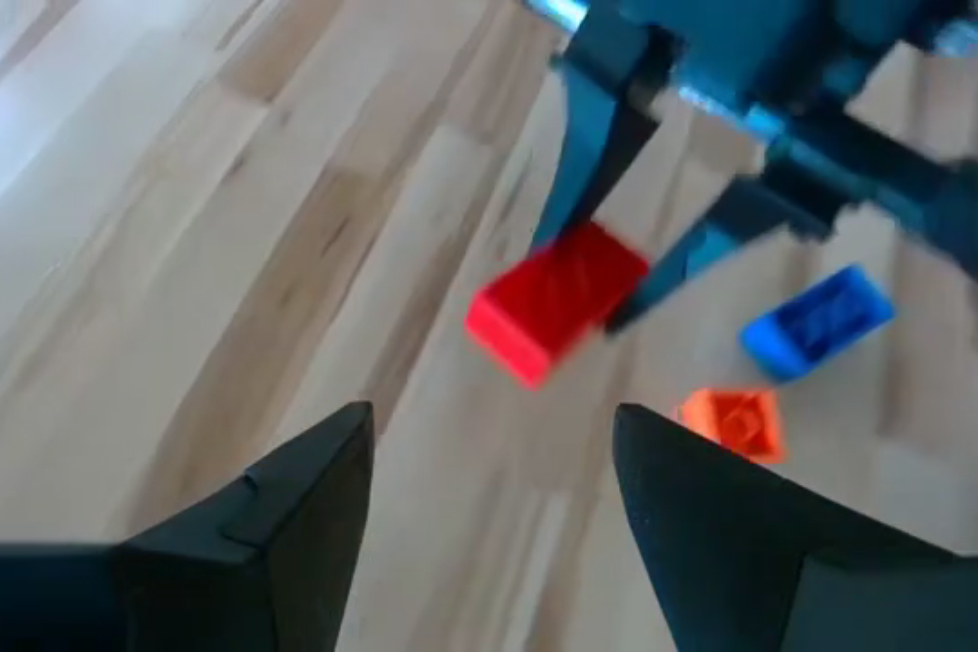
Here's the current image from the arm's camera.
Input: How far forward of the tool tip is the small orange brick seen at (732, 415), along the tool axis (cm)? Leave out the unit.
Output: 13.6
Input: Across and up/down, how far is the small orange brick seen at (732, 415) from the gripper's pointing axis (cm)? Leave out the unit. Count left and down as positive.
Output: -11.6, 6.9
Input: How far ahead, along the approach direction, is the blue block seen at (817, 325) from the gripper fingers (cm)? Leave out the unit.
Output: 17.1
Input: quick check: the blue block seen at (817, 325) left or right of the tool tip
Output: right
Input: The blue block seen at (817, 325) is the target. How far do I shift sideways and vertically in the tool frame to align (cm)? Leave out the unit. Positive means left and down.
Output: -16.8, 3.8
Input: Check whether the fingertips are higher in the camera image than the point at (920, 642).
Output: yes
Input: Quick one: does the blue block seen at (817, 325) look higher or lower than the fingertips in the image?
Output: higher
